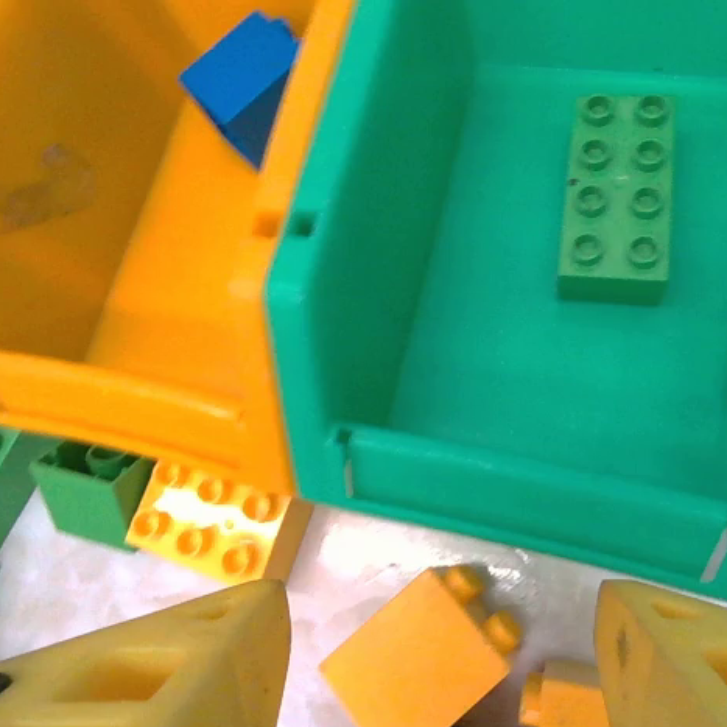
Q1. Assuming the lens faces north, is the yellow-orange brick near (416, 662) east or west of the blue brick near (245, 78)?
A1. east

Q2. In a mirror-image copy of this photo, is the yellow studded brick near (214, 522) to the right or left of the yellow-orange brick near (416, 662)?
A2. right

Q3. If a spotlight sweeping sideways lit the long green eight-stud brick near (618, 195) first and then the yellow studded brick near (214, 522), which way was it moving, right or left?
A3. left

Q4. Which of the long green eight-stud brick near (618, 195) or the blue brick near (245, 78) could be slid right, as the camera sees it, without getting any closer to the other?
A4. the long green eight-stud brick

